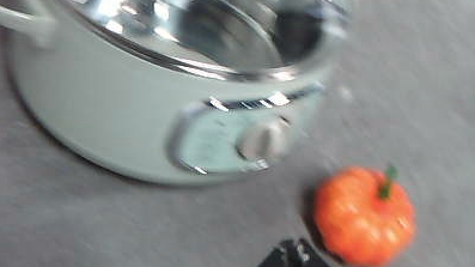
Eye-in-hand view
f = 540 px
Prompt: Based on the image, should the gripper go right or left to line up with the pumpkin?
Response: right

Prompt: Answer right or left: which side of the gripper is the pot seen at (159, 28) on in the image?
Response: left

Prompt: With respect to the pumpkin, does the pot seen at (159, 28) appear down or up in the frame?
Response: up

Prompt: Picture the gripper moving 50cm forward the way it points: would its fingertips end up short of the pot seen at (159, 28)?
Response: no

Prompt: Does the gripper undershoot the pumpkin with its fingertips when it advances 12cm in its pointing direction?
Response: yes

